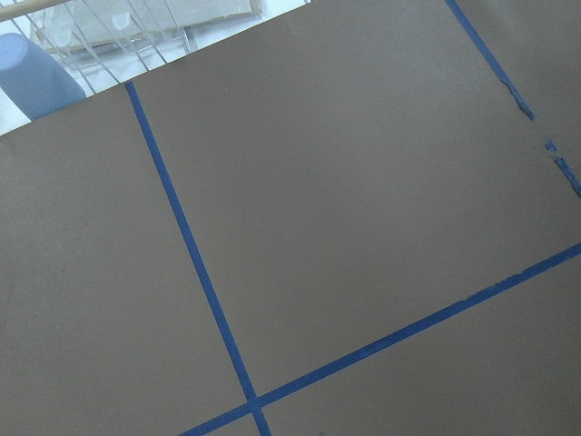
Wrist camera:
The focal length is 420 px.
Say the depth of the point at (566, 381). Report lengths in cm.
approximately 40.8 cm
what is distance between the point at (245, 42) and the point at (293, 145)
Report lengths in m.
approximately 0.151 m
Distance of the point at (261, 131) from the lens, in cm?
approximately 49.0 cm
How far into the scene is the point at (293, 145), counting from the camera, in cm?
approximately 48.3 cm
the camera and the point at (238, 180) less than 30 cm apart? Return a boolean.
false
